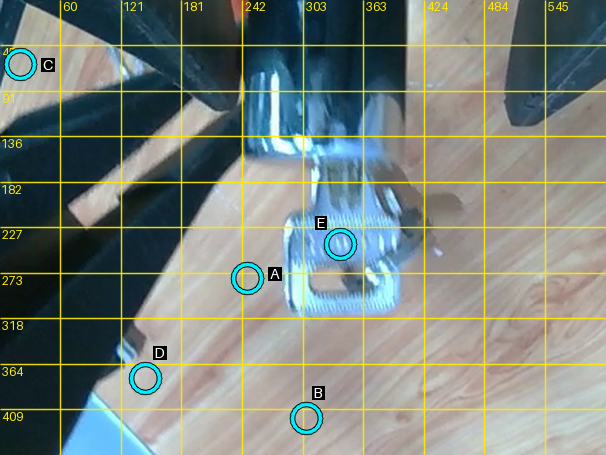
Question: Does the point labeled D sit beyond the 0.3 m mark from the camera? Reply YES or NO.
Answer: YES

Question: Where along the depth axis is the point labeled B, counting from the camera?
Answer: approx. 0.493 m

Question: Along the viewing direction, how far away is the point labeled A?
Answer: approx. 0.459 m

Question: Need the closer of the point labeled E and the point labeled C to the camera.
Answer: the point labeled E

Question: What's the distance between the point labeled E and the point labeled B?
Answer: approx. 0.401 m

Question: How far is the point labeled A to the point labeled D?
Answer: approx. 0.178 m

